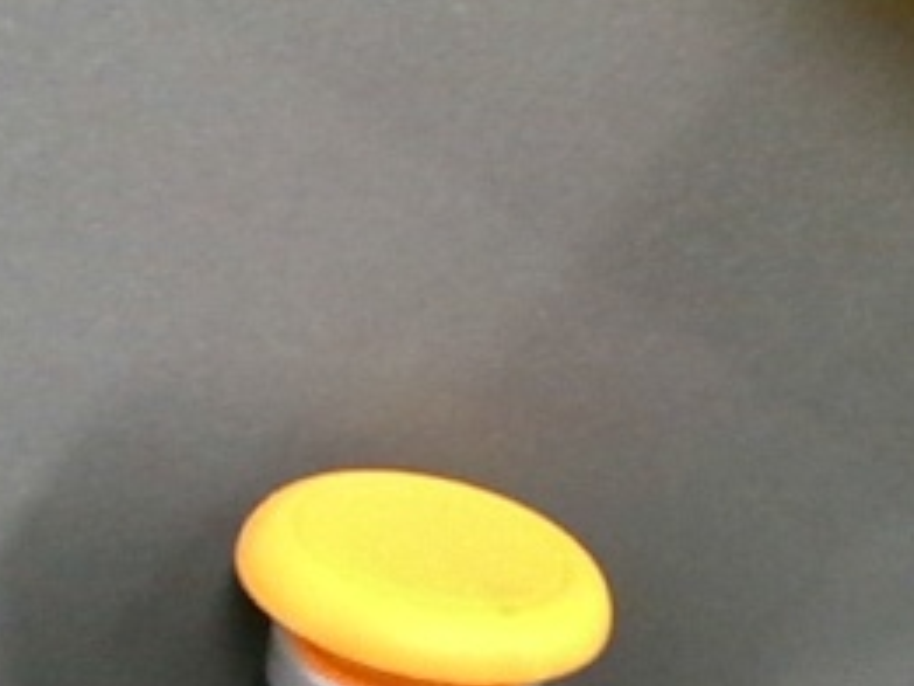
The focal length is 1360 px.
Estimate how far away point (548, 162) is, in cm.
15.1
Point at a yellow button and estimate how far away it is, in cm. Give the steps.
Pixel: (421, 579)
Endpoints: (239, 537), (612, 620)
Size in the image = sqrt((612 - 239)^2 + (620 - 537)^2) = 382 px
Physical size: about 3.8 cm
Distance from the camera = focal length * physical size / size in the image = 1360 * 3.8 / 382 = 13.5 cm
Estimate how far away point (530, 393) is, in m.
0.158
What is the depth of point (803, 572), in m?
0.167
